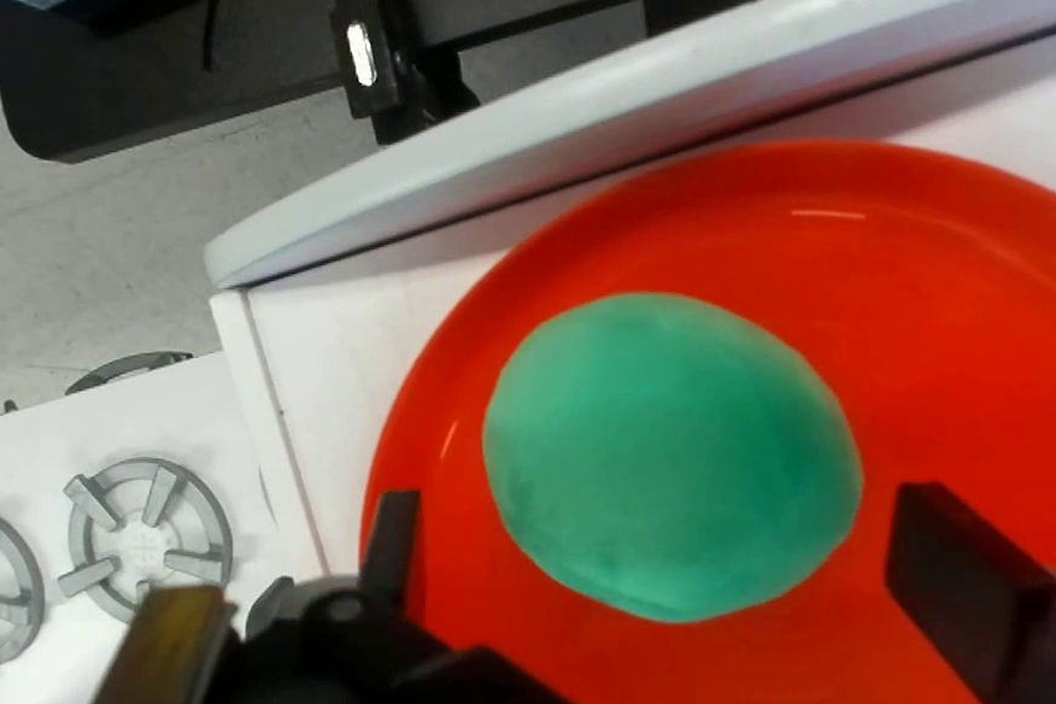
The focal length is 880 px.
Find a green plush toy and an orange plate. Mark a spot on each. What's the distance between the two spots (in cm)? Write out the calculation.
Green plush toy: pixel (672, 455), depth: about 14.5 cm
Orange plate: pixel (1045, 355), depth: about 17.7 cm
Offset across the image: about 8.3 cm
Depth offset = 17.7 - 14.5 = 3.2 cm
Total distance = sqrt(offset across the image^2 + depth offset^2) = sqrt(8.3^2 + 3.2^2) = 8.9 cm
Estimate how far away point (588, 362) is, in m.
0.153
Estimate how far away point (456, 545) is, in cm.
21.1
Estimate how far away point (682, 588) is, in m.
0.150
